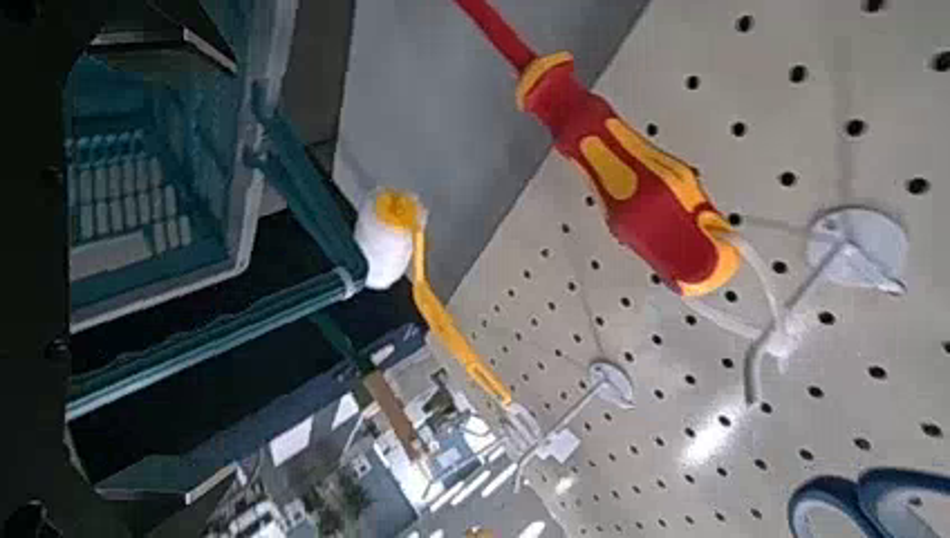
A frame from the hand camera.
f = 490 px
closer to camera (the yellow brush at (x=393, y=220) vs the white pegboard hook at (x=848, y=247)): the white pegboard hook
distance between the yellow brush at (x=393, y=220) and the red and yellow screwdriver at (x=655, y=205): 18 centimetres
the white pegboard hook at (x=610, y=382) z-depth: 33 centimetres
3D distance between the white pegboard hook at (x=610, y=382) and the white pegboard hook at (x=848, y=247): 17 centimetres
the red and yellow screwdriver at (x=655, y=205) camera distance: 15 centimetres
